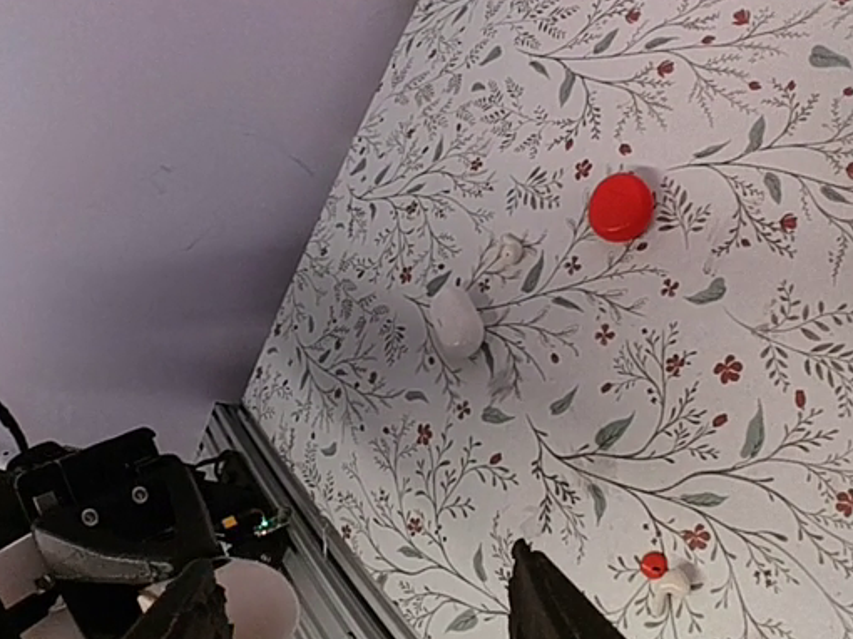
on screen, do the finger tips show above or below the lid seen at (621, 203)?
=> Below.
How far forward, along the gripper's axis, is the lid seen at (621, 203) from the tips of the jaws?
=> Roughly 28.0 centimeters.
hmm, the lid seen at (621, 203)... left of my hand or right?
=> Right.
